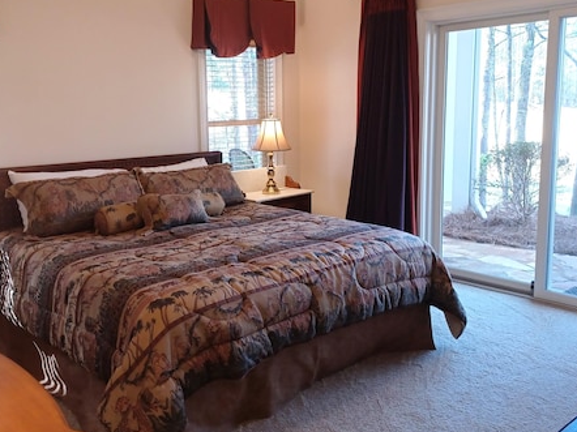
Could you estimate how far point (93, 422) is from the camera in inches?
97.1

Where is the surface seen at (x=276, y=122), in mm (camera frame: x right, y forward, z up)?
(-107, 4778, 792)

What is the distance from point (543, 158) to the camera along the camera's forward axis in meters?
4.10

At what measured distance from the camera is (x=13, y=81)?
11.7 ft

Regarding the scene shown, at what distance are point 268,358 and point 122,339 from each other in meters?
0.65

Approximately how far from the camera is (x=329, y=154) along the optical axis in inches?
209

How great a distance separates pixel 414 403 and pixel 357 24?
128 inches

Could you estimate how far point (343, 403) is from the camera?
9.16 ft

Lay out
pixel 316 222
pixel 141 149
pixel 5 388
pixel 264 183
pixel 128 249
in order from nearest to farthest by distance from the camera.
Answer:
1. pixel 5 388
2. pixel 128 249
3. pixel 316 222
4. pixel 141 149
5. pixel 264 183

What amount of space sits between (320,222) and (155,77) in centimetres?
183

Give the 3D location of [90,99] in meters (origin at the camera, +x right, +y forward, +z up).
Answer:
(-1.42, 3.96, 0.83)

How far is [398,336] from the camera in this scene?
3242 millimetres

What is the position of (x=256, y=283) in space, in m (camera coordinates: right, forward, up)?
(-0.14, 2.50, -0.29)

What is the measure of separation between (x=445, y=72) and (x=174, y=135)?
2.20m

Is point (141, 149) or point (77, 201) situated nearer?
point (77, 201)

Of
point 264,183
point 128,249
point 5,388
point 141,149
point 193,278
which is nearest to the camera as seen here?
point 5,388

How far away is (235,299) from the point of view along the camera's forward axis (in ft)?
7.87

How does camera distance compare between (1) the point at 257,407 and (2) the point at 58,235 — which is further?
(2) the point at 58,235

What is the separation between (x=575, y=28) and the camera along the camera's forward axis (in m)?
3.88

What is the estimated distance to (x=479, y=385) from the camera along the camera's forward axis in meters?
2.99

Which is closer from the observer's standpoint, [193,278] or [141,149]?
[193,278]

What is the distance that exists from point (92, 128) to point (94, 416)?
2213 mm

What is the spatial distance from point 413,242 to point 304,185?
2.45m
